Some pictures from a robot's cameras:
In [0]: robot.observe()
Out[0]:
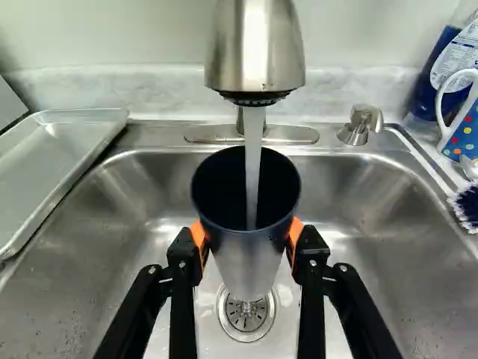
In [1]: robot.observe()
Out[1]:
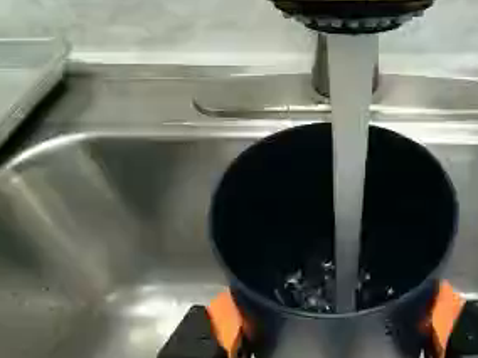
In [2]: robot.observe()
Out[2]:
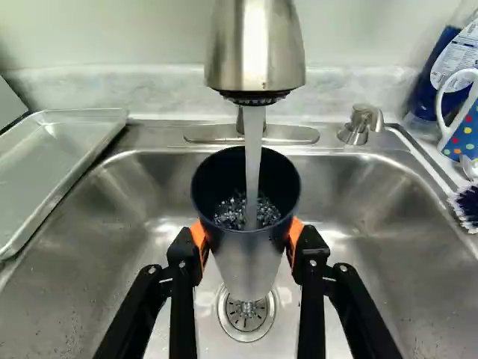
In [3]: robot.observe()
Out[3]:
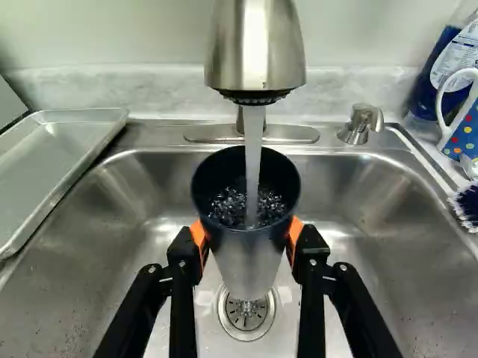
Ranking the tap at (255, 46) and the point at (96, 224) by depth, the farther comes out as the point at (96, 224).
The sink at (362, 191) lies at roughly 340 millimeters from the camera.
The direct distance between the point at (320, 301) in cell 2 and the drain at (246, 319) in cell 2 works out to 308 millimeters.
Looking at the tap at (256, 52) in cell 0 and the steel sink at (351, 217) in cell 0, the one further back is the steel sink.
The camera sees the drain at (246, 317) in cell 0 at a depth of 340 millimeters.
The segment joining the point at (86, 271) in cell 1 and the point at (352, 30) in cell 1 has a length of 381 millimeters.
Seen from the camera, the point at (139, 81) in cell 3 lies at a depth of 357 millimeters.
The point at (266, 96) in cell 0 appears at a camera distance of 82 millimeters.
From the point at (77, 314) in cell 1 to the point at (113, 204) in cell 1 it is 109 millimeters.
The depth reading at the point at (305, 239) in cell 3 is 132 millimeters.
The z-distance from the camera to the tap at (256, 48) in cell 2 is 75 millimeters.
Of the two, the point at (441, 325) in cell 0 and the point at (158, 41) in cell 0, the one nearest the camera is the point at (441, 325) in cell 0.
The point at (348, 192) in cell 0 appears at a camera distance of 353 millimeters.
